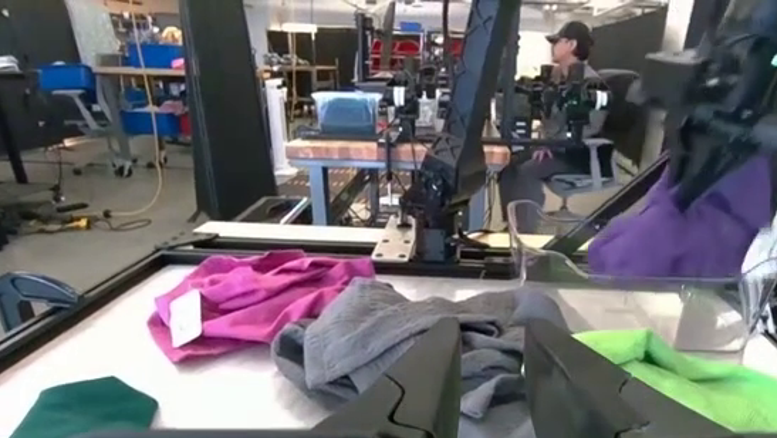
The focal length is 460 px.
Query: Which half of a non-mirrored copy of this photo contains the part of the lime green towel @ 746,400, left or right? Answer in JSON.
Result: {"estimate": "right"}
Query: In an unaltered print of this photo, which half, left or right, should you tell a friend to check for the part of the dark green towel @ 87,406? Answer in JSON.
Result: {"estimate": "left"}
